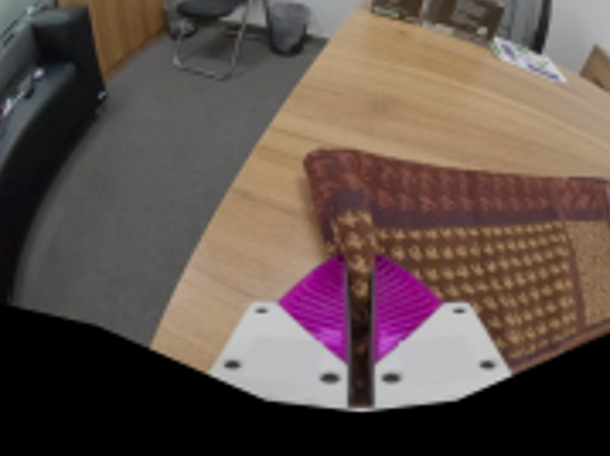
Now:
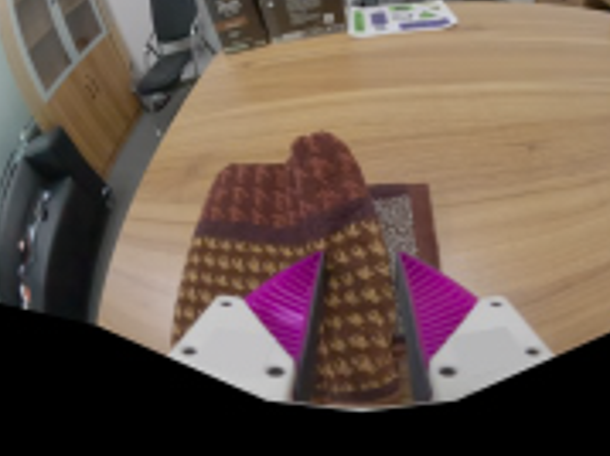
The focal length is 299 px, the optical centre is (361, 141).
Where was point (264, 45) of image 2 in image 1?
[413, 23]
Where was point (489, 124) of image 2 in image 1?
[600, 164]
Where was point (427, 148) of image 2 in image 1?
[575, 165]
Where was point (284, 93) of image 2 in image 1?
[458, 77]
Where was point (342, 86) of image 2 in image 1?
[506, 94]
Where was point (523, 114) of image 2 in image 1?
out of view
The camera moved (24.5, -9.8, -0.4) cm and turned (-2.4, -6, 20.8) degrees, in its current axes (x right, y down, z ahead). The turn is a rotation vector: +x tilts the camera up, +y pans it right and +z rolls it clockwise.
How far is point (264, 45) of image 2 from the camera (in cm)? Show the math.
Match in image 1: (413, 23)
Lens distortion: too large to triangulate
Depth by eye ≈ 52.0 cm
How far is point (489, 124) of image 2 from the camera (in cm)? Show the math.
Match in image 1: (600, 164)
Lens distortion: too large to triangulate
Depth by eye ≈ 30.8 cm
